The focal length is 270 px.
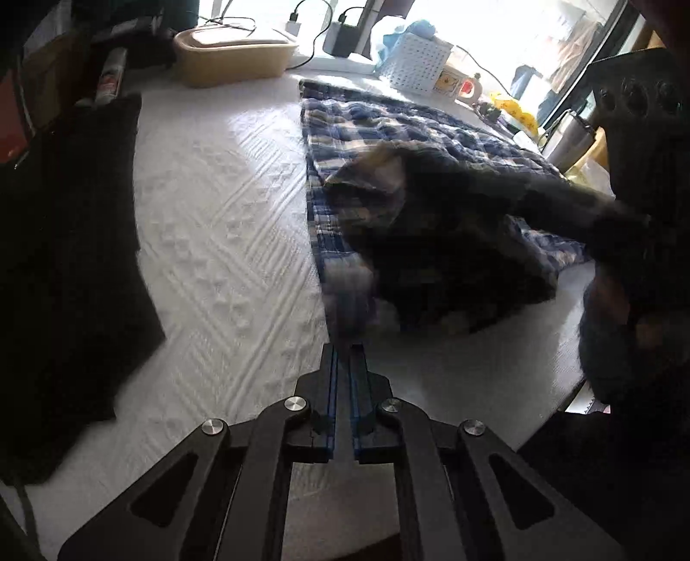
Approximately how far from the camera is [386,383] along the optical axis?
0.09 meters

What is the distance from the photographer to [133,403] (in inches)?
3.28

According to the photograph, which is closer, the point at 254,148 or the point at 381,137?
the point at 254,148

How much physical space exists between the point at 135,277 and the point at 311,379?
0.331 ft

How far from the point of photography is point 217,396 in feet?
0.33

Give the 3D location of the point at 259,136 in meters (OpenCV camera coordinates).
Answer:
(-0.073, -0.128, 0.194)

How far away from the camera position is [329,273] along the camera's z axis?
0.12 meters

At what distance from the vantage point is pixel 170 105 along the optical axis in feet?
0.62

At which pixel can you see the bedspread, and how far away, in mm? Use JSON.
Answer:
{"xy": [224, 225], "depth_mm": 143}

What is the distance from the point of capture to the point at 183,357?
0.10 m

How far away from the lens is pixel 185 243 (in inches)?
5.10

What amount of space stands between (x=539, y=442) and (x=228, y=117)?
1.256 ft

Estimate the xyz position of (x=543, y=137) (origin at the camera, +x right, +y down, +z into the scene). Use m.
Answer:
(0.453, -0.332, 0.401)

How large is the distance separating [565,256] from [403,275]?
221 millimetres

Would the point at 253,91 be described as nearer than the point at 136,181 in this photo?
No

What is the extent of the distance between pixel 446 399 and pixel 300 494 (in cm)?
9.3

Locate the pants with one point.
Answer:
(414,143)

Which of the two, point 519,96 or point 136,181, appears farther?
point 519,96

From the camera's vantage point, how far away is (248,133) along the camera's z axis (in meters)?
0.19
